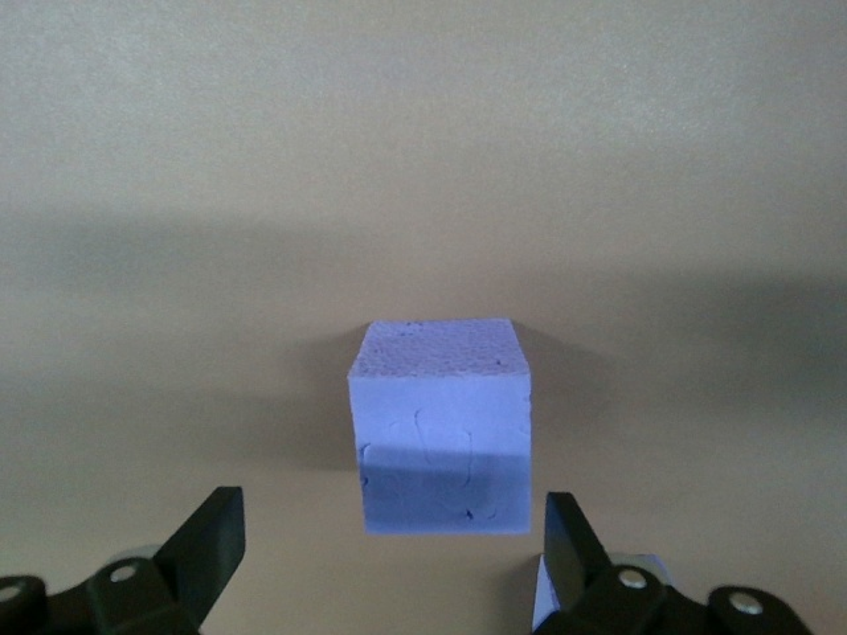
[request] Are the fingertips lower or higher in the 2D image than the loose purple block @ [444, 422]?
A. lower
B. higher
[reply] A
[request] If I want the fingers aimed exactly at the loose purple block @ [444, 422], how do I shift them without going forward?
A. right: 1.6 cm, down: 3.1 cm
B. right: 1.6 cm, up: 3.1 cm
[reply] B
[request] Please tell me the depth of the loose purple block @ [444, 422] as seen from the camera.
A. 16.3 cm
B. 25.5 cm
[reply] A
